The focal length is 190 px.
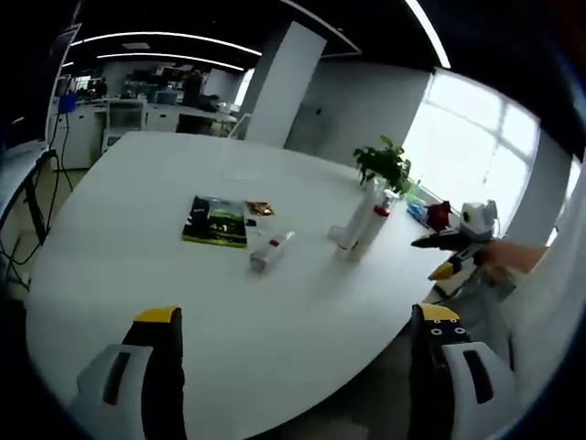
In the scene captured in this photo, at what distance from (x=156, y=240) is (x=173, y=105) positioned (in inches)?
127.81

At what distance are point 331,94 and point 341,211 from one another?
3.27 metres

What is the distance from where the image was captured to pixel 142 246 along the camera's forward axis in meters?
0.23

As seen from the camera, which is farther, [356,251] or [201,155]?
[201,155]

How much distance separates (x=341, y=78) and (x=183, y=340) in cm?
387.2

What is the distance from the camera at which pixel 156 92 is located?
81.10 inches

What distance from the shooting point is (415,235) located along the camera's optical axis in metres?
0.76

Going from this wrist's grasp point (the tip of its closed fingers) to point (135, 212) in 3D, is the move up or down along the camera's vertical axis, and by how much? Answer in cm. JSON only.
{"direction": "up", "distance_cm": 6.5}

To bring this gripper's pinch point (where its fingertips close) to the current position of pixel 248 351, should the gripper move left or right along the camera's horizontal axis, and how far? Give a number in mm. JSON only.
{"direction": "left", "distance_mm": 53}

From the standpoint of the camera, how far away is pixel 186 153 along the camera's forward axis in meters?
0.61

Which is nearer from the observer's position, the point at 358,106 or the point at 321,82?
the point at 358,106

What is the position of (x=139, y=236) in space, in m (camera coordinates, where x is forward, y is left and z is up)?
(0.241, 0.260, -0.028)

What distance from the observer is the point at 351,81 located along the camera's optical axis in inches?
104.33

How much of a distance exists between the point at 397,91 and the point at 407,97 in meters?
0.20

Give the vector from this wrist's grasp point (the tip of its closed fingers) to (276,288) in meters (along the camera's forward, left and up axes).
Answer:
(0.154, 0.030, -0.052)

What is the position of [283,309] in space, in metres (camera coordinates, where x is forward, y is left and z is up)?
(0.248, 0.019, -0.124)

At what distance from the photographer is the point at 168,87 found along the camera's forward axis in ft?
7.26

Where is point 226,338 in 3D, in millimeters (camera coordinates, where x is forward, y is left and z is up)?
(181, 81, -136)

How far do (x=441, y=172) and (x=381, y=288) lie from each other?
2342mm

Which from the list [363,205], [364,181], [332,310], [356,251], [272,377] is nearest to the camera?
[272,377]

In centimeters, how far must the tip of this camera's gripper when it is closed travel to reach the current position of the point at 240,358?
12.6

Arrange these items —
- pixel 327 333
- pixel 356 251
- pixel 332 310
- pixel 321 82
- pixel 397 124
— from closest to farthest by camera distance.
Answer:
1. pixel 327 333
2. pixel 332 310
3. pixel 356 251
4. pixel 397 124
5. pixel 321 82

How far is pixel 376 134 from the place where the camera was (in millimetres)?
2472

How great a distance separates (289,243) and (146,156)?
0.57 m

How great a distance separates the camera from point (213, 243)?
304mm

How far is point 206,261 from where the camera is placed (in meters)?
0.27

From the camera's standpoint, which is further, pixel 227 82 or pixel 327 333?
pixel 227 82
